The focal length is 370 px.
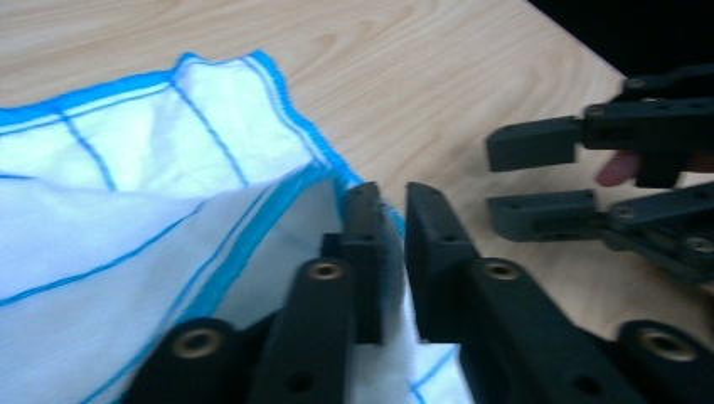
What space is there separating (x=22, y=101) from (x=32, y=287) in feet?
0.276

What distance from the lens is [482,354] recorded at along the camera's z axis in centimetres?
6.4

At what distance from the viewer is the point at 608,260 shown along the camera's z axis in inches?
7.97

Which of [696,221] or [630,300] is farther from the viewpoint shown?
[630,300]

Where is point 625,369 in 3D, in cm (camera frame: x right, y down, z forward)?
(4.1, 2.6, 5.6)

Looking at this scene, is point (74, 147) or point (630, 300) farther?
point (630, 300)

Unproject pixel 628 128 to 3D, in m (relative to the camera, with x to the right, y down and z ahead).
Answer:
(0.117, -0.032, 0.156)

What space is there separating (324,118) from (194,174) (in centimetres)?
7.3

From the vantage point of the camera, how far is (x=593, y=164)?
24.6cm

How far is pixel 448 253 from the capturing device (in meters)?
0.075

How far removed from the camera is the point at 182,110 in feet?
0.548

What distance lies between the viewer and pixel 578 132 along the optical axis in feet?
0.528

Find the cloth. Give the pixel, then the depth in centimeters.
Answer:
(127, 169), 15.0 centimeters

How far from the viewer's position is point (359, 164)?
187mm

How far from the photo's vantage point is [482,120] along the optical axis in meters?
0.235

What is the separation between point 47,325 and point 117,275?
23mm

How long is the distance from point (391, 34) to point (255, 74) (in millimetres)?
116

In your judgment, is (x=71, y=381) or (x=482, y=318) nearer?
(x=482, y=318)
